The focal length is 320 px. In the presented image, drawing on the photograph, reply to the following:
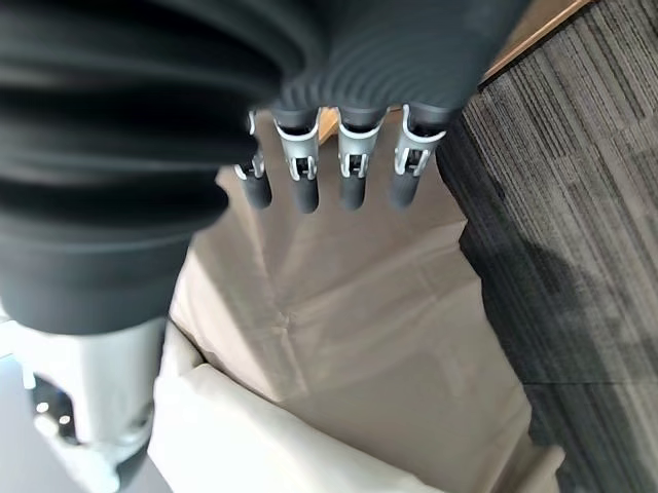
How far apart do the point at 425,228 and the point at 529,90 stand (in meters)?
0.361

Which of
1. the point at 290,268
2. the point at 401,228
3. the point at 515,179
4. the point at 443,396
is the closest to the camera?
the point at 290,268

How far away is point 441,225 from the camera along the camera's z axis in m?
0.480

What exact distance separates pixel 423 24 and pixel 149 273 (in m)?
0.071

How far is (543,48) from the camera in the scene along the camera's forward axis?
545 millimetres

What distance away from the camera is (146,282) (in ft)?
0.211

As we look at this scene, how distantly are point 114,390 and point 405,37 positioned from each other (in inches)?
3.83

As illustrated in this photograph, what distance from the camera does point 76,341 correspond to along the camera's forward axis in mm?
64

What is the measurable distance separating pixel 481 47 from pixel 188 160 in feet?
0.215

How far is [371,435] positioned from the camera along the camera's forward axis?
0.320 metres

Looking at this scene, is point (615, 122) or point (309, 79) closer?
point (309, 79)

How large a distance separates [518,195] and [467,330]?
0.347m

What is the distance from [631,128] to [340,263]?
530mm

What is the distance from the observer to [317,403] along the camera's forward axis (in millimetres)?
307

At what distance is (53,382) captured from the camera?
7.1cm

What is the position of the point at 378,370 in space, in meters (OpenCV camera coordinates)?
(0.070, 0.116, 0.349)

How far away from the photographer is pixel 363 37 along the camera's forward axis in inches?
2.51

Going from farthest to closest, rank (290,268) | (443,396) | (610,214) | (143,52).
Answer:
(610,214) > (443,396) > (290,268) > (143,52)

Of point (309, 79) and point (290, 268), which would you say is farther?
point (290, 268)

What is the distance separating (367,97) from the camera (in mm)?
81

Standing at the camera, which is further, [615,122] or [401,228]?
[615,122]

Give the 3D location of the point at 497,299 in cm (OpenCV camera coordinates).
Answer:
(40.9, 8.3, 72.6)

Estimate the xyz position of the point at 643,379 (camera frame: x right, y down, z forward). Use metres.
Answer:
(0.608, 0.217, 0.590)
